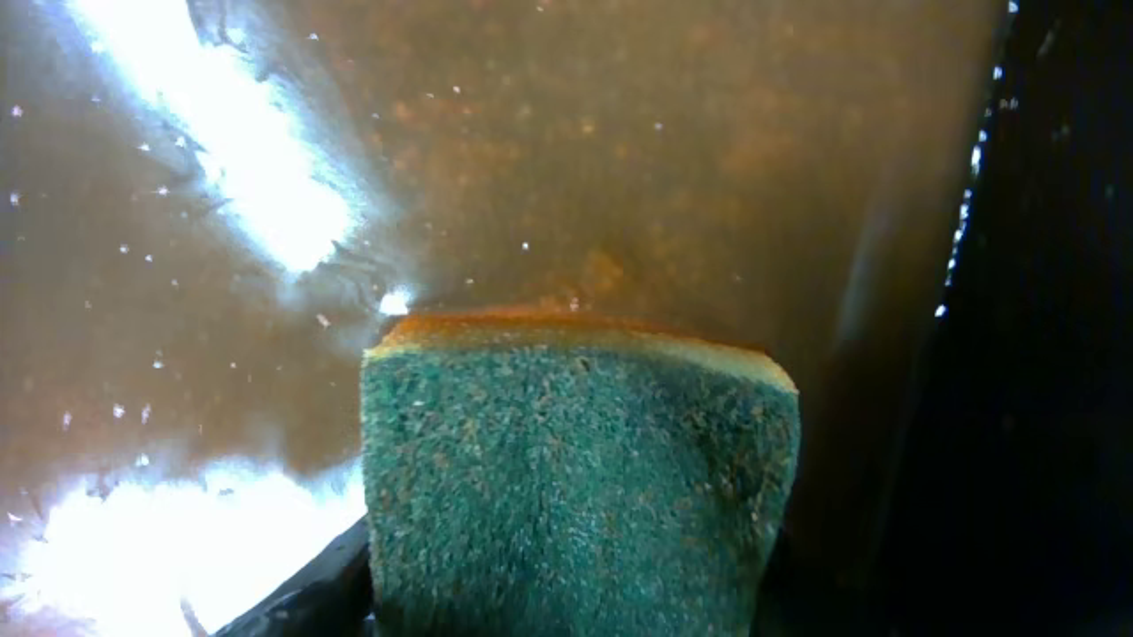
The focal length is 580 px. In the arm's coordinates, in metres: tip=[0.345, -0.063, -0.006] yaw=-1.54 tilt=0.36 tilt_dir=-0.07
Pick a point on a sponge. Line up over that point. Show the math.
Sponge: pixel (576, 478)
Going straight down, the gripper lands at: (563, 523)
Gap right in the picture: about 0.001 m
Gap up in the picture: about 0.018 m
Picture right, in the arm's axes = (cos(yaw), sin(yaw)) = (cos(-1.54), sin(-1.54)) = (0.031, -1.000)
Picture up, in the arm's axes = (-sin(yaw), cos(yaw)) = (1.000, 0.031)
Move = gap right * picture right + gap up * picture up = 0.001 * (0.031, -1.000) + 0.018 * (1.000, 0.031) = (0.018, 0.000) m
New position = tip + move = (0.345, -0.063) + (0.018, 0.000) = (0.363, -0.063) m
Distance to move = sqrt(0.018^2 + 0.000^2) = 0.018 m
Lined up before moving (within 0.02 m)? 0.018 < 0.02, so yes
